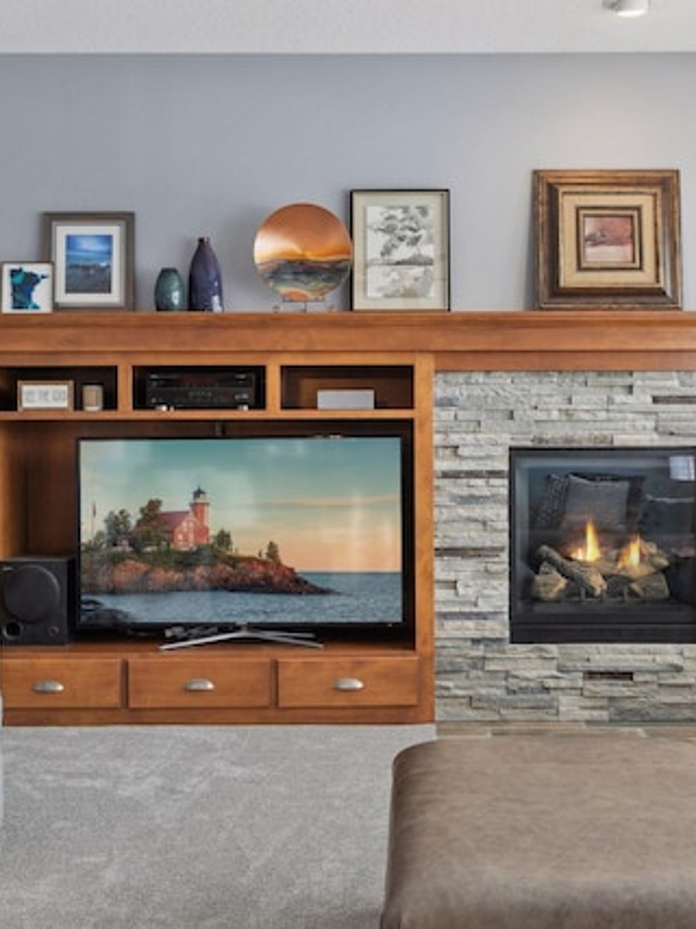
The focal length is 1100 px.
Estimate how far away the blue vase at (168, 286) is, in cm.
430.1
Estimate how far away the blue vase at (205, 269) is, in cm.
430.1
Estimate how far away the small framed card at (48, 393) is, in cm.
424.6
